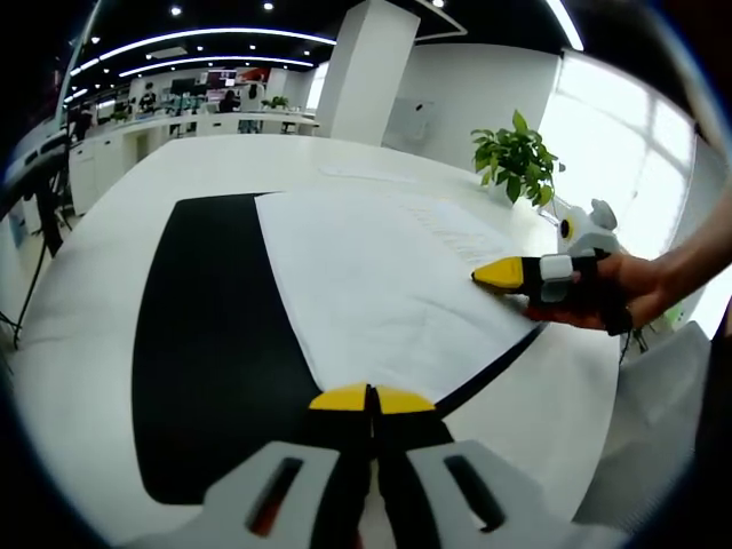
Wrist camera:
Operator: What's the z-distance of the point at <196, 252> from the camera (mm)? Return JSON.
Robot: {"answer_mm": 172}
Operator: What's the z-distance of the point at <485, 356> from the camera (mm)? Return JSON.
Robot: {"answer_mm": 153}
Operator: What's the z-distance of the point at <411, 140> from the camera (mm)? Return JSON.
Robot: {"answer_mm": 3005}
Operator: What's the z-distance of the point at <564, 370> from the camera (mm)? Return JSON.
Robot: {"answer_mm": 168}
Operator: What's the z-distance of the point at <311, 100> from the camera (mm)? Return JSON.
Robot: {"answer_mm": 5281}
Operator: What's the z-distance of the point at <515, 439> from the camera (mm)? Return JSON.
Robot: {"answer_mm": 108}
